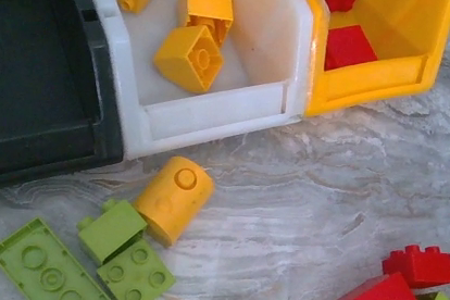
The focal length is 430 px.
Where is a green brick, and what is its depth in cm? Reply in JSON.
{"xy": [33, 258], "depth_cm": 23.1}
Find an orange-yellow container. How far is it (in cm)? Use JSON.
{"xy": [407, 3], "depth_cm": 32.2}
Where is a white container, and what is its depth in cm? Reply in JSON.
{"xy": [257, 92], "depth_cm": 26.3}
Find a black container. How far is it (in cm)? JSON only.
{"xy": [33, 112], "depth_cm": 26.3}
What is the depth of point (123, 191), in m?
0.266
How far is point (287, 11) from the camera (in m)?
0.253
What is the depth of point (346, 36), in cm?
31.1
